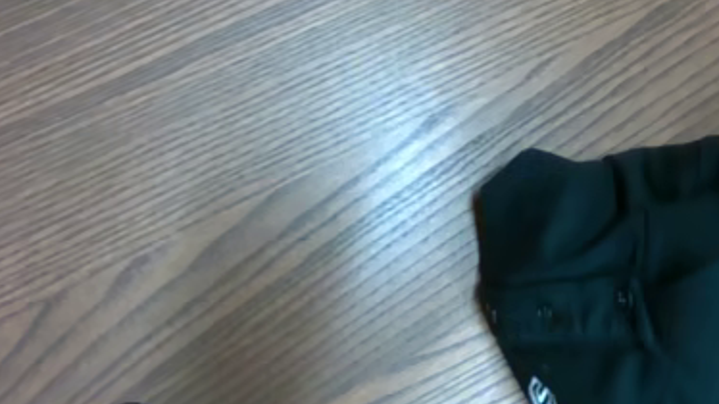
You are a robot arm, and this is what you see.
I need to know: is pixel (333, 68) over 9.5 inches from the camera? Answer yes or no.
yes
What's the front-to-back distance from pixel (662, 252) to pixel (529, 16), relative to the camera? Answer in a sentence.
Pixel (529, 16) is farther by 2.8 inches.
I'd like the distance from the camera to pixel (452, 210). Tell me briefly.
Looks like 14.3 inches.
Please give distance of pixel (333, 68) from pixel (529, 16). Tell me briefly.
4.8 inches or so.
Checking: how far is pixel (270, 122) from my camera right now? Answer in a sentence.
I'd estimate 14.3 inches.
